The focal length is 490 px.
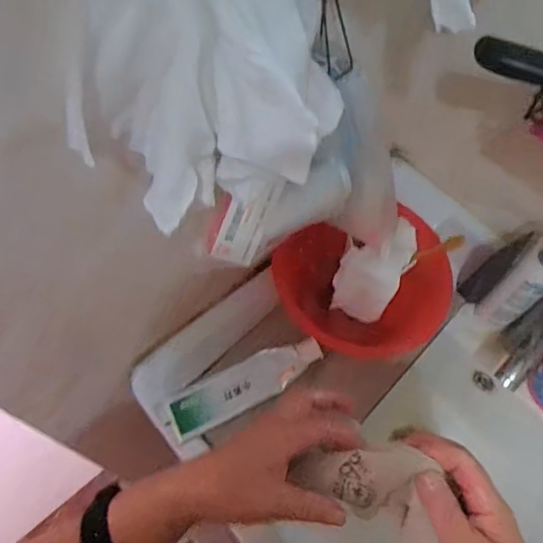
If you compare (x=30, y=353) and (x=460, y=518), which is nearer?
(x=460, y=518)

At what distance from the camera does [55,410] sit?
51.5 centimetres

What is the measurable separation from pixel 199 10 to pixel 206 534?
1.515ft

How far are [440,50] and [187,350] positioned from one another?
46.0cm

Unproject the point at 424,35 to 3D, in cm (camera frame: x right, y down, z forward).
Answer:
(17.4, -26.9, 53.1)

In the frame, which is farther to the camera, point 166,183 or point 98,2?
point 166,183

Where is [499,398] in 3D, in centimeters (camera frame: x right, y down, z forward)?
(29.9, 16.5, 63.5)

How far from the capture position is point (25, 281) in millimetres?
381

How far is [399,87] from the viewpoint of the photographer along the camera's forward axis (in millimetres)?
582

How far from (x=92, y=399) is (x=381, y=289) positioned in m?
0.343

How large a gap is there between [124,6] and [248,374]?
1.347ft

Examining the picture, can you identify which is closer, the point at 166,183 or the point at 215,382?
the point at 166,183

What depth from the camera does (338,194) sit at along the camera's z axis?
0.442m

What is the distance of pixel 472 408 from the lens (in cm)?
64.7

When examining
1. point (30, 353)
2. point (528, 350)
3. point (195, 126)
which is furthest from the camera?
point (528, 350)

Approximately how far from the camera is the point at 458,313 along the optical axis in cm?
66.3

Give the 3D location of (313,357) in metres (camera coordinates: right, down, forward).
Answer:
(0.050, 0.099, 0.570)

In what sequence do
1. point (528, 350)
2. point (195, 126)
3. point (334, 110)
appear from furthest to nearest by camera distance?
1. point (528, 350)
2. point (334, 110)
3. point (195, 126)

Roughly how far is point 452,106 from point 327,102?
11.91 inches

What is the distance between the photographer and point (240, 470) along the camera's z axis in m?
0.359

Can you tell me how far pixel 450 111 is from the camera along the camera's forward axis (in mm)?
577

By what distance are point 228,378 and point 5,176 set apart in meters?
0.338

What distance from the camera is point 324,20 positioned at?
362mm
